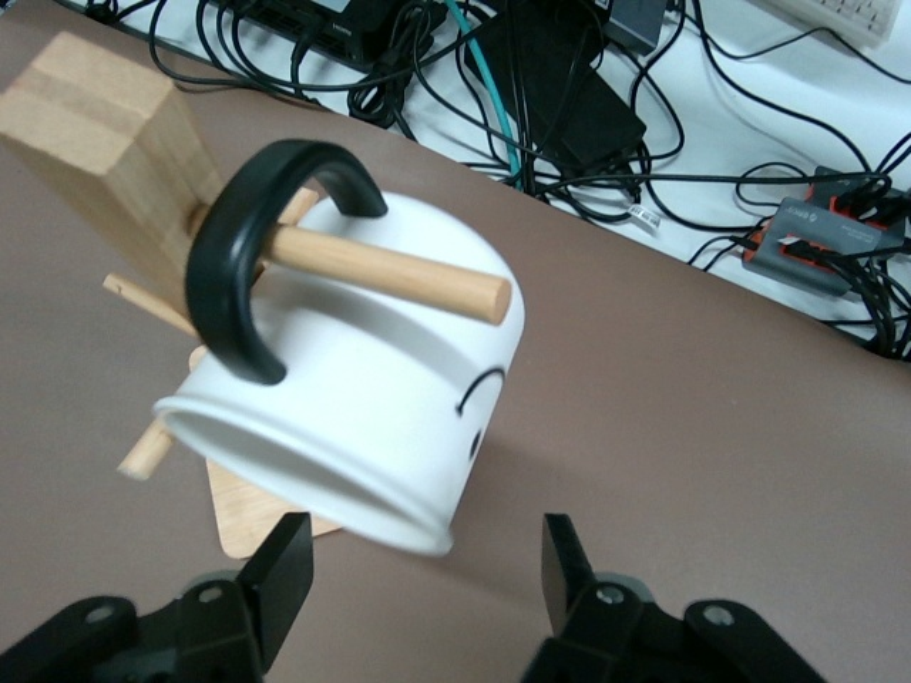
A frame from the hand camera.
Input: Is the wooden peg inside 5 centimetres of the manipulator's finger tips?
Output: Nope.
